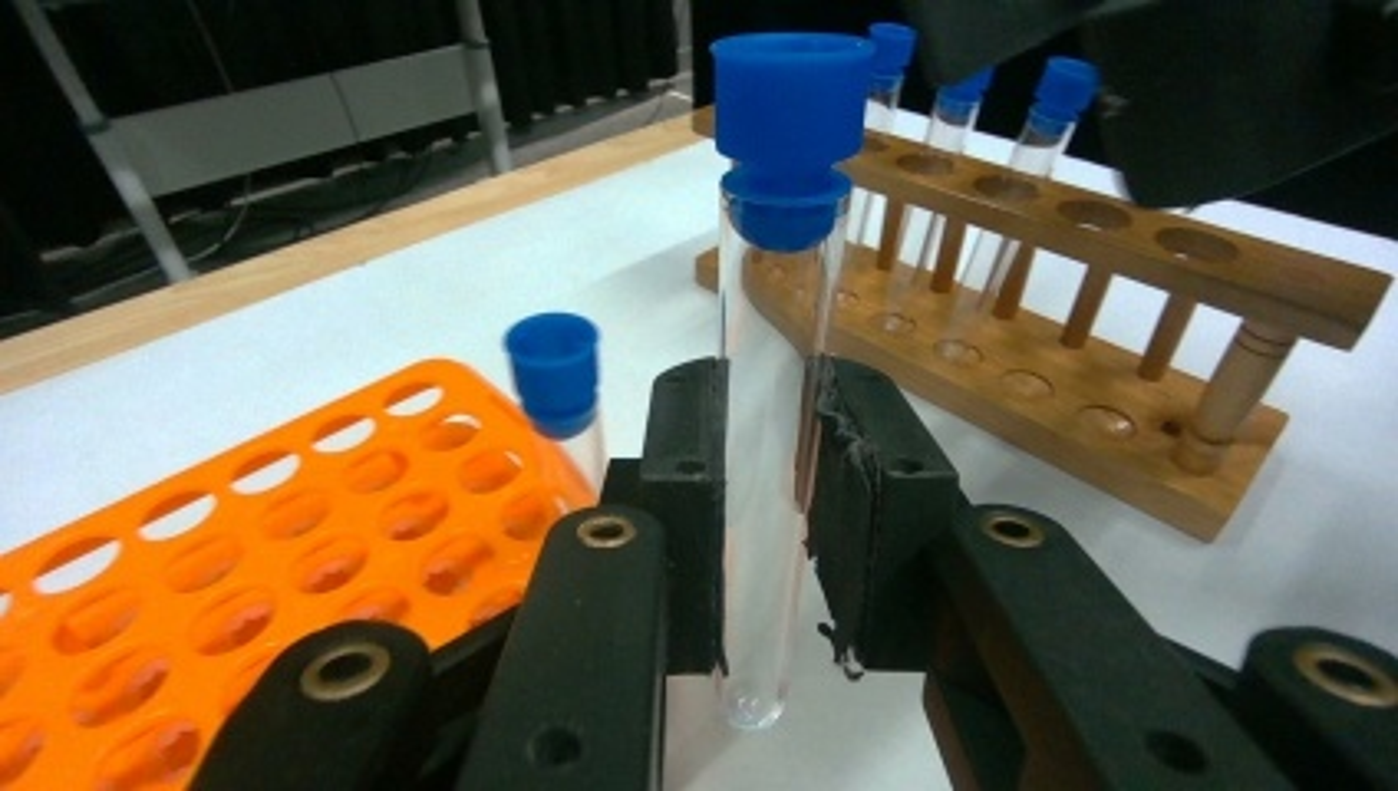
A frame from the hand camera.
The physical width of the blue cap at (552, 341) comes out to 1.3 centimeters.
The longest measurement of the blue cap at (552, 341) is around 2.2 centimeters.
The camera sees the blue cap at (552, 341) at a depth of 12.6 centimeters.
